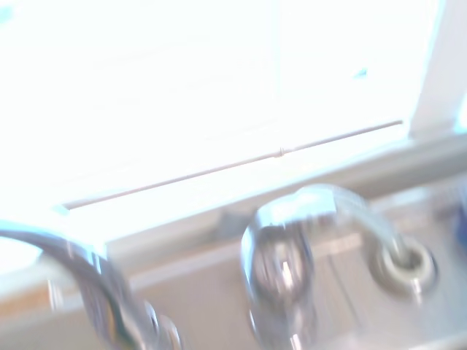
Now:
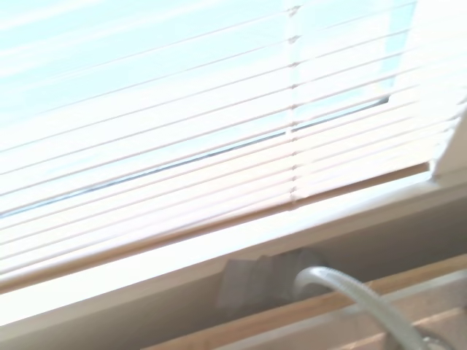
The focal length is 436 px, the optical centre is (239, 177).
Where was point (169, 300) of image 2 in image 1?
[167, 254]
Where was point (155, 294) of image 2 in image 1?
[154, 245]
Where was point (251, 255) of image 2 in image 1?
[243, 208]
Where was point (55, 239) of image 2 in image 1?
[65, 176]
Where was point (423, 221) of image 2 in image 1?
[402, 181]
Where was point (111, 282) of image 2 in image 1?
[113, 229]
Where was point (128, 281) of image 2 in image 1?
[129, 228]
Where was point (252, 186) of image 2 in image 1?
[244, 134]
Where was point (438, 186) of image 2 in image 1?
[411, 144]
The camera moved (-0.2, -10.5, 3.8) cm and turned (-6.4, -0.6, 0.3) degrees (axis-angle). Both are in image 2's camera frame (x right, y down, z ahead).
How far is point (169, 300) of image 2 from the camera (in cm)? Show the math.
Same point in image 1: (167, 254)
Lens distortion: small
Without the rotation = (167, 254) rotated by (6.4, 0.6, -0.3) degrees = (173, 205)
Disparity in y = 205 - 300 = -95 px
Pixels from centre = 205 - 177 = 28 px
Depth = (focal length * move down - pixels from centre * move ahead) / disparity = (436 * (-10.5) - 28 * 3.8) / (-95) = (-4578 - 106.4) / (-95) = -4684.4 / (-95) = 49.3 cm
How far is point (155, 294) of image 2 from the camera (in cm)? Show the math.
Same point in image 1: (154, 245)
Lens distortion: small
Without the rotation = (154, 245) rotated by (6.4, 0.6, -0.3) degrees = (160, 196)
Disparity in y = 196 - 294 = -98 px
Pixels from centre = 196 - 177 = 19 px
Depth = (focal length * move down - pixels from centre * move ahead) / disparity = (436 * (-10.5) - 19 * 3.8) / (-98) = (-4578 - 72.2) / (-98) = -4650.2 / (-98) = 47.5 cm
